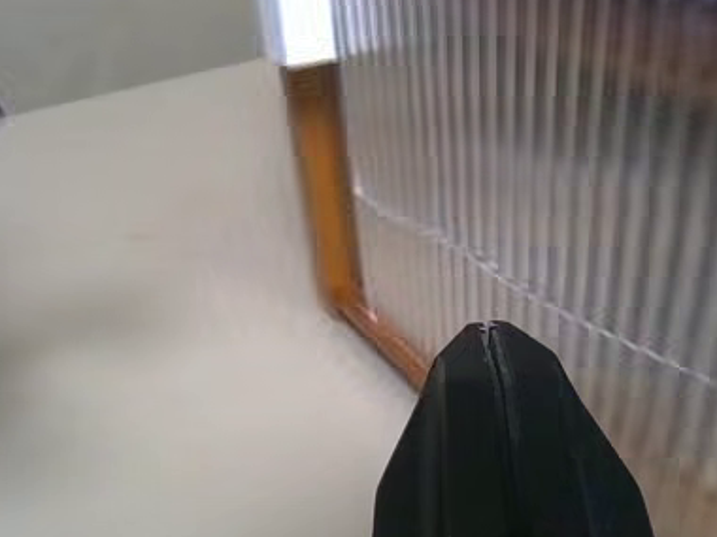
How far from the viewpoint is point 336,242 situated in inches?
12.11

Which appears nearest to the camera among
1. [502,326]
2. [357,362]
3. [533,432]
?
[533,432]

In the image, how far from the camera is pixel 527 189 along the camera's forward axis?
18.9cm

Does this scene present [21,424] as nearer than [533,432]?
No

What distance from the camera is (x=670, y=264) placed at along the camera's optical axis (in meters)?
0.153

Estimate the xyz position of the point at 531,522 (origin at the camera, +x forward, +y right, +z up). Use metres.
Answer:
(0.067, 0.016, -0.024)

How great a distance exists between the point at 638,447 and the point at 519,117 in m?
0.083

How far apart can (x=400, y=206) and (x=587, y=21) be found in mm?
111

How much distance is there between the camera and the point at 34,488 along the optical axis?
0.894 ft

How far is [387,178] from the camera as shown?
0.258 m

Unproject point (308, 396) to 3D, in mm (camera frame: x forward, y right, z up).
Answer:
(299, -19, -51)

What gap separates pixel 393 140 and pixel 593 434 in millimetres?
178

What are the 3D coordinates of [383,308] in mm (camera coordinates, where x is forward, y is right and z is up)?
(296, 10, -16)

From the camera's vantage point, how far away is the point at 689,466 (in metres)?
0.153

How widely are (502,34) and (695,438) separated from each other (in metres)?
0.103

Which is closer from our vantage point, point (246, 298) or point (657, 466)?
point (657, 466)

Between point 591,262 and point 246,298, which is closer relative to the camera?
point 591,262

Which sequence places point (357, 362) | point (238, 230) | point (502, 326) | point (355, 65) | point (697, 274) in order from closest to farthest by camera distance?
point (502, 326)
point (697, 274)
point (355, 65)
point (357, 362)
point (238, 230)

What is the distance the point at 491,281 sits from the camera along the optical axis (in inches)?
8.36

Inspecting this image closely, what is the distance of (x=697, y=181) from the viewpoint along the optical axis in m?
0.144

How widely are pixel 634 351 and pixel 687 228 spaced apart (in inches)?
1.17

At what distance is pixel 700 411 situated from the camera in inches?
5.89

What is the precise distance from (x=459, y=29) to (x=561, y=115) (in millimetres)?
41
